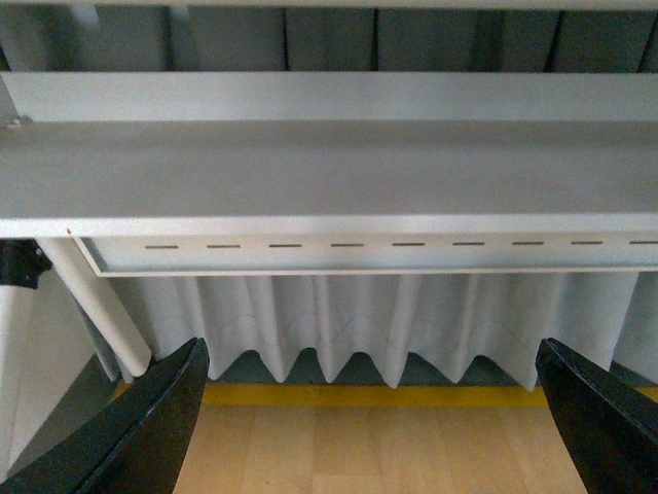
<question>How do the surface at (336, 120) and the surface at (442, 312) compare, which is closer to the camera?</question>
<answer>the surface at (336, 120)</answer>
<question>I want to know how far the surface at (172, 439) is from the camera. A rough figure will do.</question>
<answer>0.08 metres</answer>
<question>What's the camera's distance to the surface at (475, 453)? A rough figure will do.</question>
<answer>0.72 metres</answer>
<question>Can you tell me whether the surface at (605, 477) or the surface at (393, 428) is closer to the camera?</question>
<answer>the surface at (605, 477)</answer>
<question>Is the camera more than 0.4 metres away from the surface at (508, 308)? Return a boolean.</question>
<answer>true</answer>
